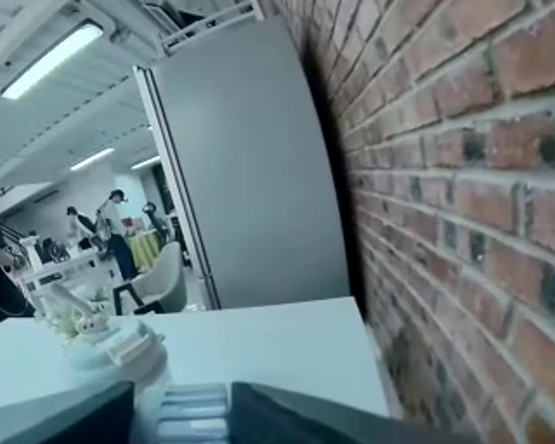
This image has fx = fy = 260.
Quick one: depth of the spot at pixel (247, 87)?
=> Somewhere near 0.834 m.
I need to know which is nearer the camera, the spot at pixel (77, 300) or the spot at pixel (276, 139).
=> The spot at pixel (77, 300), I think.
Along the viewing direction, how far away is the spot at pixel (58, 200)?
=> Depth: 3.467 m.
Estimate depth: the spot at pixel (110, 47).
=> Around 2.264 m.
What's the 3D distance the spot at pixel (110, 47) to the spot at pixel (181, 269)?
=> roughly 2.823 m
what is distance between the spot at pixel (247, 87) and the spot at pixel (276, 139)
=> About 0.197 m.
